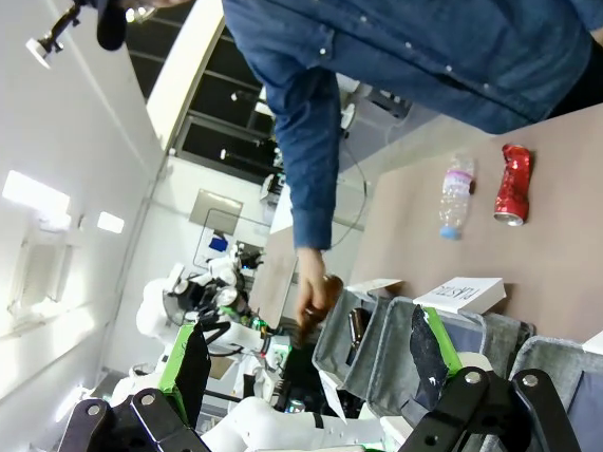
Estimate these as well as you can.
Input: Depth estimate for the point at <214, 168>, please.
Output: About 520.4 centimeters from the camera.
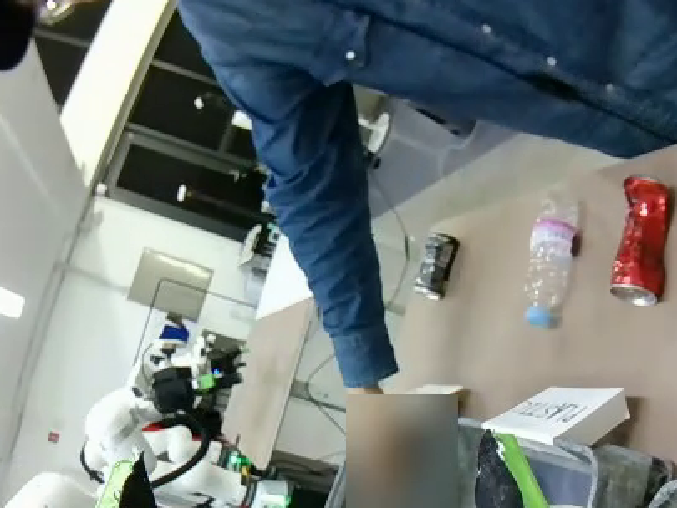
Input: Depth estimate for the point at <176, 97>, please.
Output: About 505.5 centimeters from the camera.
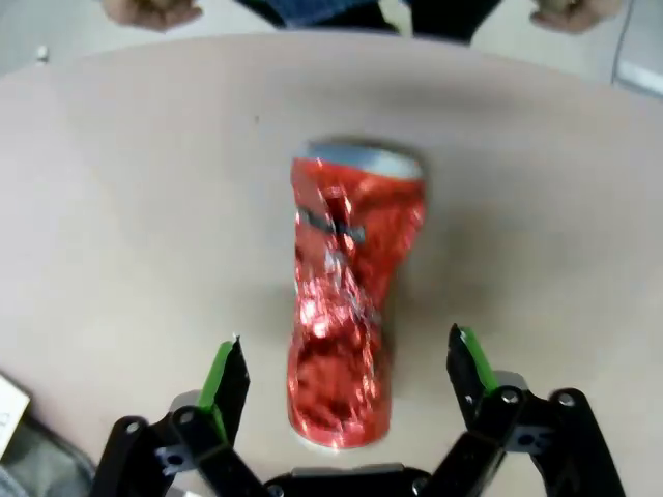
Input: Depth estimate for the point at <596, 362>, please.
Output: About 16.9 centimeters from the camera.
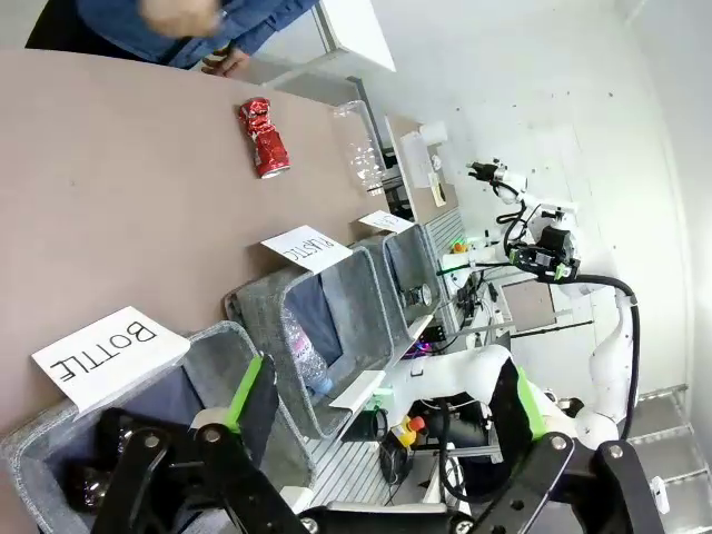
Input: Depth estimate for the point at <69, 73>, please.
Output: About 34.6 centimeters from the camera.
